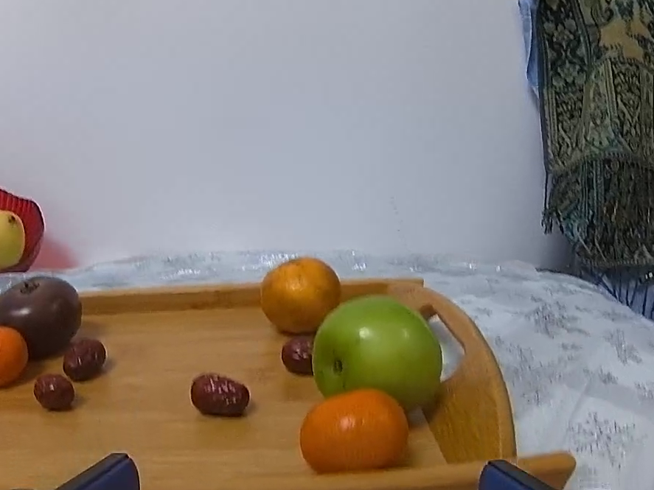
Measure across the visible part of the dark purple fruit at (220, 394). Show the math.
True span ≈ 2.9 cm
Endpoints: (190, 393), (249, 396)
Span in pixels = √((249 − 190)² + (396 − 393)²) = 59 px
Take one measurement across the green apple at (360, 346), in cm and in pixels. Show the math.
True span ≈ 5.8 cm
Endpoints: (314, 339), (442, 360)
Span in pixels = √((442 − 314)² + (360 − 339)²) = 130 px
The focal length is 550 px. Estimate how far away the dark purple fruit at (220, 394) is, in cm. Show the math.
Depth = focal length × true span ÷ span in pixels = 550 × 2.9 ÷ 59 = 27.0 cm
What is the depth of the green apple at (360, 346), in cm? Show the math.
Depth = focal length × true span ÷ span in pixels = 550 × 5.8 ÷ 130 = 24.5 cm
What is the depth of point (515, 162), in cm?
73.4
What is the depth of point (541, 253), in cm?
78.0
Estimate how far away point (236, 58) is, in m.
0.668
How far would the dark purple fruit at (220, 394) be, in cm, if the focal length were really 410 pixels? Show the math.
Depth = focal length × true span ÷ span in pixels = 410 × 2.9 ÷ 59 = 20.2 cm
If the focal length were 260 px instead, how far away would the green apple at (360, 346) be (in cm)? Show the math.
Depth = focal length × true span ÷ span in pixels = 260 × 5.8 ÷ 130 = 11.6 cm
